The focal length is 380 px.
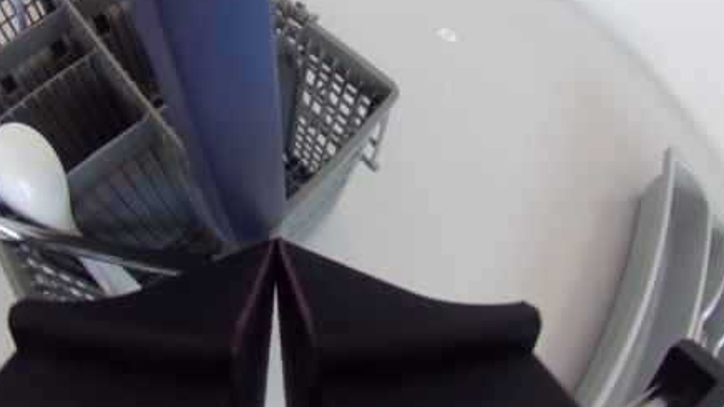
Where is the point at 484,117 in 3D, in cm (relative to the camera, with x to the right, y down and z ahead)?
(10.6, -6.9, 30.4)

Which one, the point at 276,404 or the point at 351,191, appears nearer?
the point at 276,404

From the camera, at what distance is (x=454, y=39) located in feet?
1.109

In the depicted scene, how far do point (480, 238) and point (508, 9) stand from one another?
29.8 centimetres

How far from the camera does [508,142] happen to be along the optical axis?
0.300 metres

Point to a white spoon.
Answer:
[30,176]

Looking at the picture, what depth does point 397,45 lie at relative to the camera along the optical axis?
0.316 metres

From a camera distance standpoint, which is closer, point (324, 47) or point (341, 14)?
point (324, 47)

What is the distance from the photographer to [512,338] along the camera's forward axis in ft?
0.153

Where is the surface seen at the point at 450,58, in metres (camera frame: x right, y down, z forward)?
(0.086, -0.128, 0.324)

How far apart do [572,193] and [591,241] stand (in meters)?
0.046

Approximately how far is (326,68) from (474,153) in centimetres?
16.5

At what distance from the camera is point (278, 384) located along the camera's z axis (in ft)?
0.632

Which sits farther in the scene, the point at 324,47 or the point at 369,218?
the point at 369,218

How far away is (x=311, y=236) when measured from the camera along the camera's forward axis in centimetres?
23.1

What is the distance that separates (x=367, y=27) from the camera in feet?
1.042

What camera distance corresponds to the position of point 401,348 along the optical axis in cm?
4.4

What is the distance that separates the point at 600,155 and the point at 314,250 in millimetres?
295
